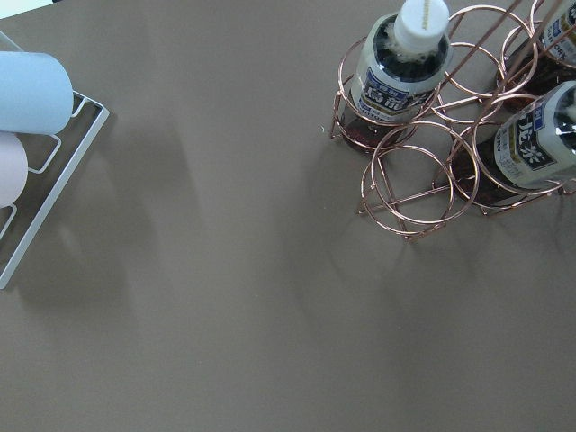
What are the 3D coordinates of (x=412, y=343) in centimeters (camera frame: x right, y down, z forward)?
(12.4, 12.5, 41.9)

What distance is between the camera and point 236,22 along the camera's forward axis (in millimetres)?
496

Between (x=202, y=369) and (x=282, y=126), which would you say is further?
(x=282, y=126)

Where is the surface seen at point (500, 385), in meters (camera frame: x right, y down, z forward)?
(0.208, 0.164, 0.409)

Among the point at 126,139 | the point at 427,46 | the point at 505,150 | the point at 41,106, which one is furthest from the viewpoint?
the point at 126,139

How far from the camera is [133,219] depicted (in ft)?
1.489

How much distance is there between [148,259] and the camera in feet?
1.459

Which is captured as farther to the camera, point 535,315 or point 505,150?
point 535,315

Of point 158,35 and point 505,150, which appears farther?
point 158,35

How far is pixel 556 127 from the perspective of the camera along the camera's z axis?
27.2 centimetres

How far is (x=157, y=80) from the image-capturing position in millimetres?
485

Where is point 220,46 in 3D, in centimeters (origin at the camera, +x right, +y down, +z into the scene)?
(-7.9, -20.2, 49.1)

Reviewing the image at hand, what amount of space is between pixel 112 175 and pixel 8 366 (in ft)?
0.735

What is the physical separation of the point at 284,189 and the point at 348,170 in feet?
0.239

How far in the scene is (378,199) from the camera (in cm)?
45.1

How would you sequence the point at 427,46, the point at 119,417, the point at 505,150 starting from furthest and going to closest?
the point at 119,417
the point at 505,150
the point at 427,46

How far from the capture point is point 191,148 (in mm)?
467

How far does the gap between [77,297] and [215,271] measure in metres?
0.147

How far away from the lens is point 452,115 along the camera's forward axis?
468 mm

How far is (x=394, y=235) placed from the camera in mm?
442

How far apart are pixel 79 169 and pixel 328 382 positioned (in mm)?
353

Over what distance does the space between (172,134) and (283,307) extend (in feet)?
0.749

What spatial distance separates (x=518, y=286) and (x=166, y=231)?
0.372 meters
